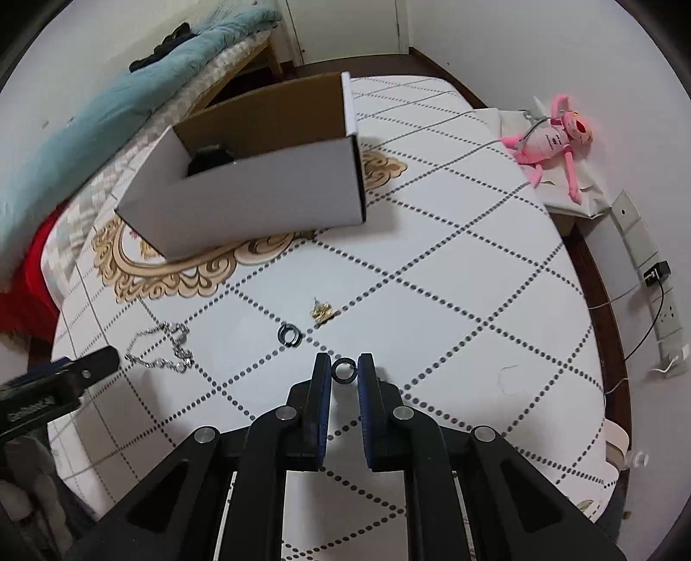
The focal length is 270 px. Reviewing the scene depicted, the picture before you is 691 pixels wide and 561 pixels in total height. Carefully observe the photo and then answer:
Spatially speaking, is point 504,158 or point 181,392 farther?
point 504,158

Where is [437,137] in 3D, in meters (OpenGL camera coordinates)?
(0.091, 0.152, -0.216)

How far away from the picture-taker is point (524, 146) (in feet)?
1.654

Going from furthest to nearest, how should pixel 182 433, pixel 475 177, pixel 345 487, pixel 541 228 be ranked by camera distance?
pixel 475 177
pixel 541 228
pixel 182 433
pixel 345 487

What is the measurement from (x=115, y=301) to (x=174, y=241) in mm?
105

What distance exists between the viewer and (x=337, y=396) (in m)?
0.134

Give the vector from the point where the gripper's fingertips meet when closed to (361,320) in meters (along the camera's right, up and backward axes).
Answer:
(0.009, 0.021, -0.022)

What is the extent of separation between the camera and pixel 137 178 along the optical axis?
152 millimetres

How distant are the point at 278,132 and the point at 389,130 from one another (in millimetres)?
109

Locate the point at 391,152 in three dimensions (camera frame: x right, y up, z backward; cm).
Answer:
(4.3, 12.6, -21.2)

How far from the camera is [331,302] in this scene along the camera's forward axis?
15.8 cm

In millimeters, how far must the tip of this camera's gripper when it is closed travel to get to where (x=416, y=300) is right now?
57

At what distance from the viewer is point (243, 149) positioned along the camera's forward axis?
22.7 cm

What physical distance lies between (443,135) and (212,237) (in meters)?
0.231

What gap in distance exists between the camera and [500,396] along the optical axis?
12.0 cm

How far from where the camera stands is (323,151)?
4.85 inches

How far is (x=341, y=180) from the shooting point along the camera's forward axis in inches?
5.60

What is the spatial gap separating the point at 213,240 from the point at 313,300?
95 mm

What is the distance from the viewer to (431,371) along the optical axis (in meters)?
0.133

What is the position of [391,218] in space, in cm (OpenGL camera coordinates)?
(3.3, 5.2, -17.9)

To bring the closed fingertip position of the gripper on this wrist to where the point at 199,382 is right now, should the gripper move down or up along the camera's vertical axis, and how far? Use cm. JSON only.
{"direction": "down", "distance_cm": 2.1}

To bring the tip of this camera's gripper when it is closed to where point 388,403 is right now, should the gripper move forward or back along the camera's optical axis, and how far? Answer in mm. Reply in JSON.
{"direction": "back", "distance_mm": 51}

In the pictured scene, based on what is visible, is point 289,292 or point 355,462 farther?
point 289,292

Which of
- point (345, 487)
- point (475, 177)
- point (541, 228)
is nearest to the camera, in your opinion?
point (345, 487)

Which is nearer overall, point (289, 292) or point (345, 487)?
point (345, 487)

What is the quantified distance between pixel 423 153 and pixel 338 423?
220 mm
